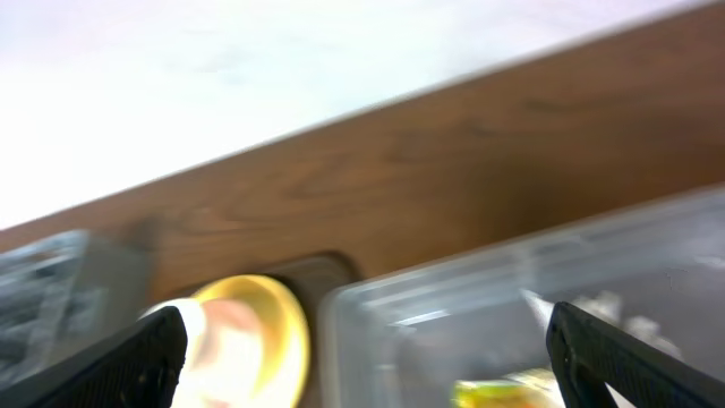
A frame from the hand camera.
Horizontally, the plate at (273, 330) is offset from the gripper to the left.
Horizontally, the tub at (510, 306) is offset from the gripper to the right.
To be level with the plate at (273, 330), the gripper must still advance 0.216 metres.
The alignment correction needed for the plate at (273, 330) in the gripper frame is 0.089 metres to the left and 0.205 metres down.
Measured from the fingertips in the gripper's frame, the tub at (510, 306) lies 0.127 metres to the right, 0.138 metres down and 0.175 metres forward.
